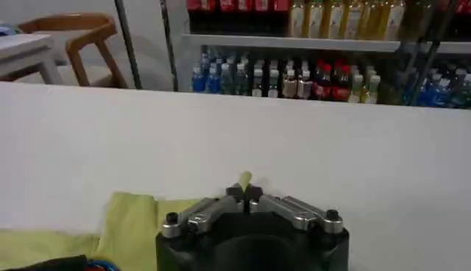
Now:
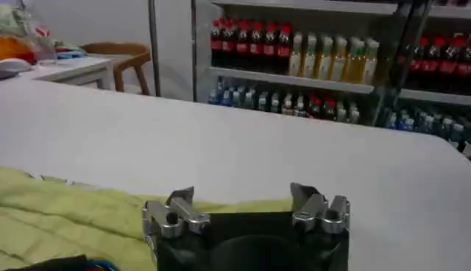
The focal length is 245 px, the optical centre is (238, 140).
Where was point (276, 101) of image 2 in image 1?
[275, 72]
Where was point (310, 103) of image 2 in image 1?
[318, 70]
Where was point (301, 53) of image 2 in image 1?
[304, 5]
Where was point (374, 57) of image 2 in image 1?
[401, 2]
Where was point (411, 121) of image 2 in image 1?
[446, 81]
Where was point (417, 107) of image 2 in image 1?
[449, 62]
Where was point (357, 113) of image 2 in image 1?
[377, 78]
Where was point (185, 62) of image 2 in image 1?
[161, 31]
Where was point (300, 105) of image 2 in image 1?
[306, 74]
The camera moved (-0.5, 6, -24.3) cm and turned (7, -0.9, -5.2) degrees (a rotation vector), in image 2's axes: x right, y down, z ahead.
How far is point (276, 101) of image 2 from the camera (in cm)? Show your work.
In image 1: (275, 72)
Lens distortion: small
With the camera's turn undone = (275, 72) rotated by (-7, 0.9, 5.2) degrees = (283, 107)
Shift in x = 283 − 276 = 7 px, too small to triangulate
Depth by eye ≈ 137.0 cm
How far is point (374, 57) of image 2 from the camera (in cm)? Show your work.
In image 1: (401, 2)
Lens distortion: small
With the camera's turn undone = (401, 2) rotated by (-7, 0.9, 5.2) degrees = (408, 52)
Shift in x = 408 − 374 = 34 px
Pixels from centre = 408 − 238 = 170 px
Depth = (focal length × move right − pixels from centre × move ahead) / shift = (245 × (-0.5) − 170 × (-24.3)) / 34 = (-122.5 − (-4131)) / 34 = 4008.5 / 34 = 117.9 cm
